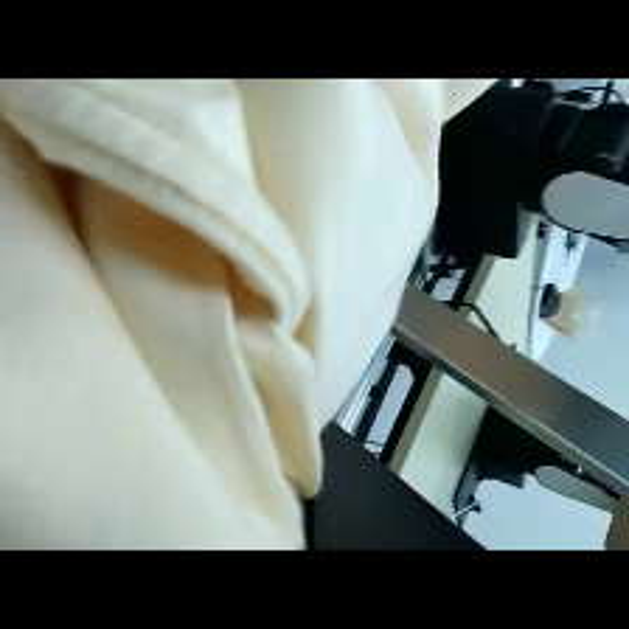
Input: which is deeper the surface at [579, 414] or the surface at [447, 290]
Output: the surface at [447, 290]
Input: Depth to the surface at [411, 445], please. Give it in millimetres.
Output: approximately 682 millimetres
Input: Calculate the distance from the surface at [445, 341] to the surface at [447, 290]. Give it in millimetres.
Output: approximately 293 millimetres
